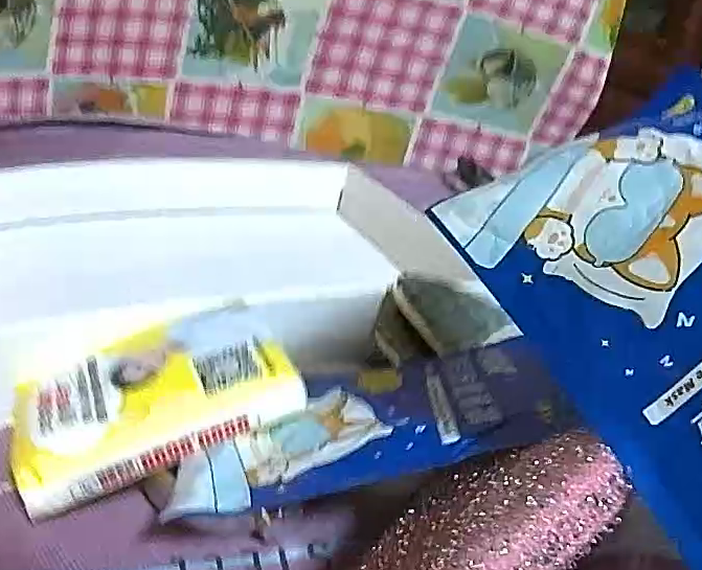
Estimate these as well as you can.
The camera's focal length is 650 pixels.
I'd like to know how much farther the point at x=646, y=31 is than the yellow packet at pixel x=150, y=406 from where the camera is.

About 453 mm

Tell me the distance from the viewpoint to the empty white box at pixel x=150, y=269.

About 358 mm

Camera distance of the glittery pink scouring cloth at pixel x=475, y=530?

About 129 mm

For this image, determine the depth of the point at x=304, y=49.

About 591 mm

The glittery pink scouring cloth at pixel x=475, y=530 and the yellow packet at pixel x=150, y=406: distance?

About 115 mm

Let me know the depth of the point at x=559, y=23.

About 595 mm

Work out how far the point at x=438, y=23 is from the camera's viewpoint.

About 590 mm

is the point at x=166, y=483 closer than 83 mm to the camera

Nope

